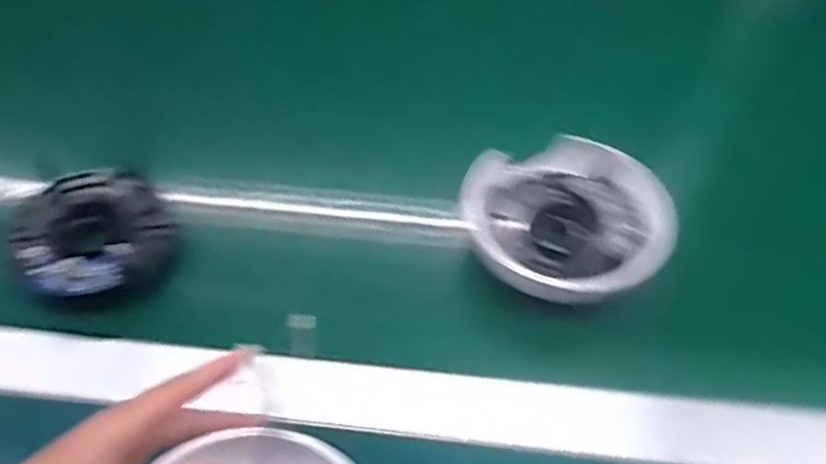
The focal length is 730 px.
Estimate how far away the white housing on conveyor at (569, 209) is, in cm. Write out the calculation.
Endpoints: (459, 215), (677, 215)
Real span: about 13.8 cm
Span in the image = 677 - 459 = 218 px
Depth = focal length * real span / span in the image = 730 * 13.8 / 218 = 46.2 cm
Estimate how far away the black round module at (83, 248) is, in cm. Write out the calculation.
Endpoints: (6, 238), (182, 238)
Real span: about 11.5 cm
Span in the image = 182 - 6 = 176 px
Depth = focal length * real span / span in the image = 730 * 11.5 / 176 = 47.7 cm
